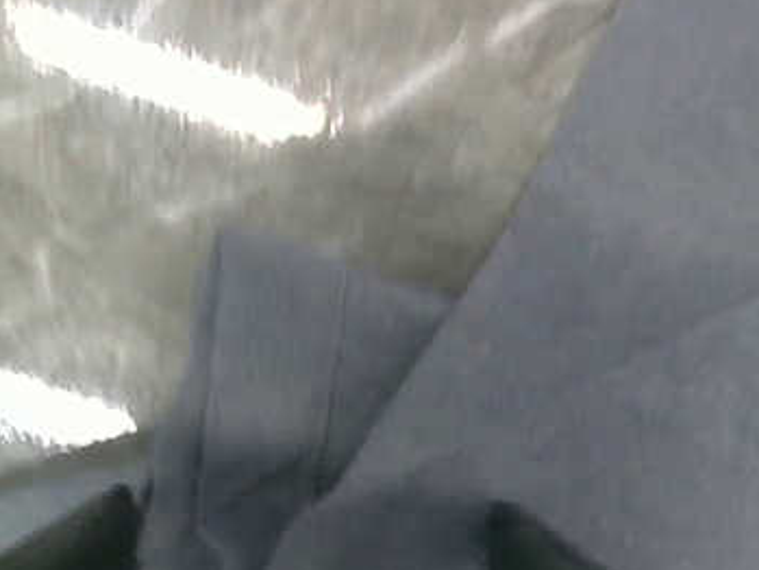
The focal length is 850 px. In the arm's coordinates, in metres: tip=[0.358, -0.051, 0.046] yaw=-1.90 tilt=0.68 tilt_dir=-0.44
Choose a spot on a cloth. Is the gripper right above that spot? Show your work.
Cloth: at (740, 344)
Going straight down, the gripper lands at: (304, 477)
Offset right in the picture ≈ 0.094 m
Offset up in the picture ≈ 0.027 m
Picture right, in the arm's axes = (cos(yaw), sin(yaw)) = (cos(-1.90), sin(-1.90)) = (-0.323, -0.946)
Picture up, in the arm's axes = (-sin(yaw), cos(yaw)) = (0.946, -0.323)
Move = offset right × picture right + offset up × picture up = 0.094 × (-0.323, -0.946) + 0.027 × (0.946, -0.323) = (-0.005, -0.098) m
New position = tip + move = (0.358, -0.051) + (-0.005, -0.098) = (0.353, -0.149) m
Length of the move = √((-0.005)² + (-0.098)²) = 0.098 m
Lined up (within 0.02 m)? 0.098 ≥ 0.02, so no
